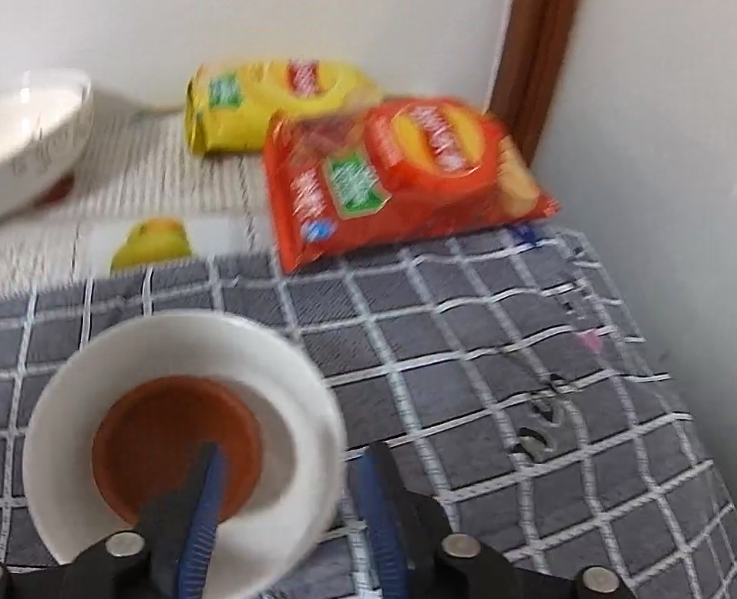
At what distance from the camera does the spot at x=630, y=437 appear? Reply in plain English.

Judging by eye, the spot at x=630, y=437 is 23.5 centimetres from the camera.

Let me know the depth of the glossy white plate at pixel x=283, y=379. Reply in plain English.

The z-distance from the camera to the glossy white plate at pixel x=283, y=379 is 18.7 centimetres.

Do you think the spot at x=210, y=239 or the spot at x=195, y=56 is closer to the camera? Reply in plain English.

Checking the spot at x=210, y=239 against the spot at x=195, y=56, the one with less depth is the spot at x=210, y=239.

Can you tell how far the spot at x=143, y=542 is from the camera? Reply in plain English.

The spot at x=143, y=542 lies at roughly 6.8 centimetres from the camera.

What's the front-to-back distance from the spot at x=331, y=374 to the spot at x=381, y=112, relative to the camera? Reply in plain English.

The depth of the spot at x=381, y=112 minus the depth of the spot at x=331, y=374 comes out to 6.9 centimetres.

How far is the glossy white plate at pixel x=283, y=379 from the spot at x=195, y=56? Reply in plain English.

The segment joining the glossy white plate at pixel x=283, y=379 and the spot at x=195, y=56 has a length of 38.2 centimetres.

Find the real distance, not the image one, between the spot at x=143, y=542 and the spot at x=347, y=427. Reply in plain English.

The distance separating the spot at x=143, y=542 and the spot at x=347, y=427 is roughly 16.2 centimetres.

